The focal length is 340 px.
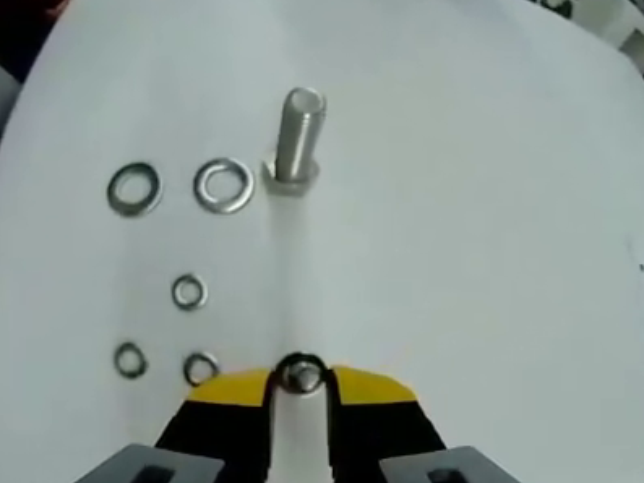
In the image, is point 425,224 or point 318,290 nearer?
point 318,290

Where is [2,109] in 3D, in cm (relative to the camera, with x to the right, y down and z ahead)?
(-27.4, -11.0, 18.2)

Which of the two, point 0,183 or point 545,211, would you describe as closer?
point 0,183

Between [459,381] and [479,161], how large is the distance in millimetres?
160

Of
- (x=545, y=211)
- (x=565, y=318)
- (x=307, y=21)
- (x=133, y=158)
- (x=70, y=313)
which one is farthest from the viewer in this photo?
(x=307, y=21)

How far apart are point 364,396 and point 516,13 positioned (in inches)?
22.50

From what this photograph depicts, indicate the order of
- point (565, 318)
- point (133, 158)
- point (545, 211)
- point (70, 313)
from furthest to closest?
point (545, 211) → point (565, 318) → point (133, 158) → point (70, 313)

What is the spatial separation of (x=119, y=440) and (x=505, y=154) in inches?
13.03

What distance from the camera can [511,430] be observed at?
6.87 inches

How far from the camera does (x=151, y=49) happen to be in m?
0.223

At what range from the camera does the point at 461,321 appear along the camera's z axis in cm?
19.3

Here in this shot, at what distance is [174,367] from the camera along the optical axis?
0.509ft

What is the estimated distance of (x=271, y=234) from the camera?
0.190 metres

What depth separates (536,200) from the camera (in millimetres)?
241

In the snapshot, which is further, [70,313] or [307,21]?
[307,21]

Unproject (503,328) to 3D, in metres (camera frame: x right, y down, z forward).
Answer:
(0.119, 0.057, 0.197)

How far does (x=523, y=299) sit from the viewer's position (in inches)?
8.15

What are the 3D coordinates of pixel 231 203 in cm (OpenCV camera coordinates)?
(-5.2, -2.2, 19.0)

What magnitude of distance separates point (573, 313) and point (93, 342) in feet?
1.066

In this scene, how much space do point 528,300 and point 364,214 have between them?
133 mm

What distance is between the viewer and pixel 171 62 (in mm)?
221

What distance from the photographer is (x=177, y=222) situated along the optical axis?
18.1 centimetres

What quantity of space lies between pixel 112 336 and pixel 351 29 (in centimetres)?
30.4
